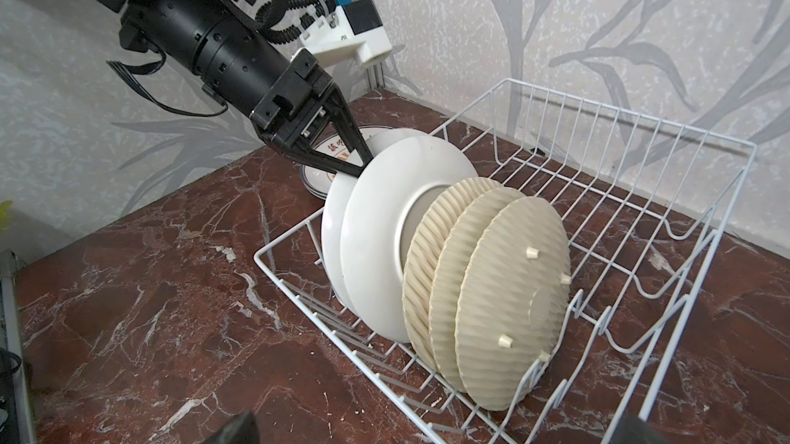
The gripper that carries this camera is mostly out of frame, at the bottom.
How far are the tips of the gripper jaws from the white plate at (409, 174)? 25.9 centimeters
